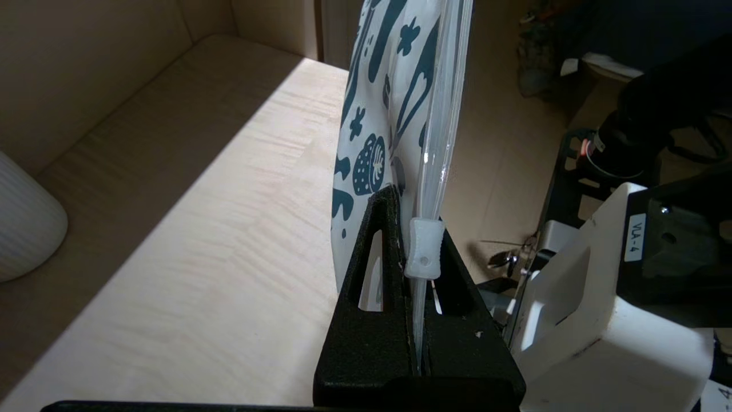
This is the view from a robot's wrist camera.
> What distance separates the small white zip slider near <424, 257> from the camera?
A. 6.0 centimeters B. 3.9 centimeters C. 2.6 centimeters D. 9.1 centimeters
D
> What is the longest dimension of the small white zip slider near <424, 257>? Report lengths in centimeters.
1.5 centimeters.
